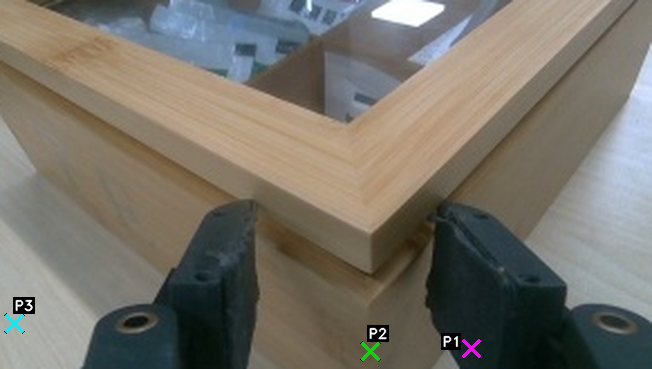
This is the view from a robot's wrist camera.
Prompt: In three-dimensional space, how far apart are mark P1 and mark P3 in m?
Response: 0.189

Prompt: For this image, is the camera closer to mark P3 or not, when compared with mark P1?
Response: no

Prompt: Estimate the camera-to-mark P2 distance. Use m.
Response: 0.093

